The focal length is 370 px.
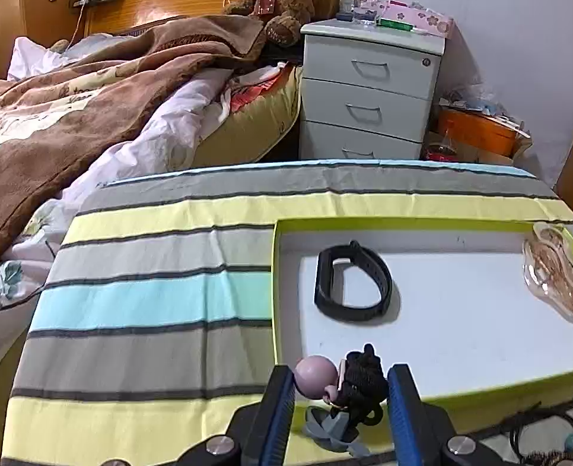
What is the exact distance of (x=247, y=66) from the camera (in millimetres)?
995

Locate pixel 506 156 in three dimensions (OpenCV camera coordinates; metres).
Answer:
(0.763, -0.297, 1.104)

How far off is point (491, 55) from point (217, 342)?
1413 mm

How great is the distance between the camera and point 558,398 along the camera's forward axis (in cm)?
17.8

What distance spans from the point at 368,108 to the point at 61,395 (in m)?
1.013

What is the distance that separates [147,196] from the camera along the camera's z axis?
0.362 meters

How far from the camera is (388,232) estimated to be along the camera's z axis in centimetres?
28.2

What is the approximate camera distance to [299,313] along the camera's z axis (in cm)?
24.1

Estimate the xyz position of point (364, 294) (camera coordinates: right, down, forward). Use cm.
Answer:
(5.5, 4.4, 25.3)

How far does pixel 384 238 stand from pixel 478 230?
3.40 inches

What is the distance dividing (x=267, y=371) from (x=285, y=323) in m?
0.036

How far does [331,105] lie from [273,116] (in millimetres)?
184

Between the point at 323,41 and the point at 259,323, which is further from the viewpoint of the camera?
the point at 323,41

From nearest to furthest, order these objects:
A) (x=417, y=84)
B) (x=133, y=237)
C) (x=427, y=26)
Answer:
(x=133, y=237) → (x=417, y=84) → (x=427, y=26)

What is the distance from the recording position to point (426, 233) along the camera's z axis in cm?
28.3

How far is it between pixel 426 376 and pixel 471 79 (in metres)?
1.355

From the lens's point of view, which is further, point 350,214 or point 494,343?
point 350,214

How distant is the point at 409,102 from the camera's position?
0.944 meters

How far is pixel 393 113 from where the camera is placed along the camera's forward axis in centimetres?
98.3

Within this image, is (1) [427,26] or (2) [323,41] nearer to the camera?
(2) [323,41]

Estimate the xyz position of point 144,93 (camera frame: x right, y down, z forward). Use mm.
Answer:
(-335, -328, 763)

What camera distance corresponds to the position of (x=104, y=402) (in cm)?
18.9

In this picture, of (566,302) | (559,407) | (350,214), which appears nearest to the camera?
(559,407)
